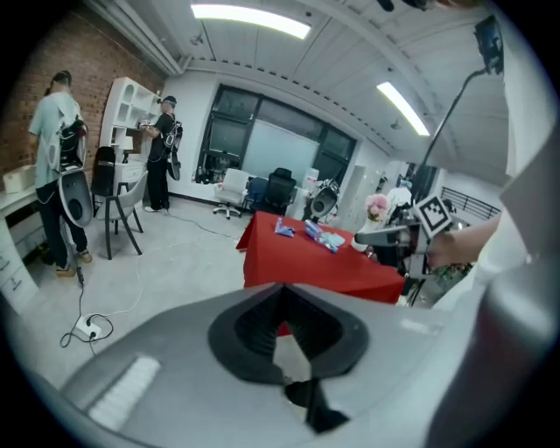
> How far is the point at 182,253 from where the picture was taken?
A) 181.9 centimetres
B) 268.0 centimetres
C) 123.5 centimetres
C) 123.5 centimetres
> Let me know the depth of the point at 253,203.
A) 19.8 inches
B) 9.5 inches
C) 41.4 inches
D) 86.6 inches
D) 86.6 inches
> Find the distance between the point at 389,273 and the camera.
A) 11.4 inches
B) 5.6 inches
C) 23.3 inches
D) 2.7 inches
C) 23.3 inches
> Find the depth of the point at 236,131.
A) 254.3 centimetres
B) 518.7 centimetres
A) 254.3 centimetres
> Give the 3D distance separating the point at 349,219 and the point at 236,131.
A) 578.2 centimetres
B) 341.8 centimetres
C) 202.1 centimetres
B) 341.8 centimetres
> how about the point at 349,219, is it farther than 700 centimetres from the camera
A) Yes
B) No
B) No
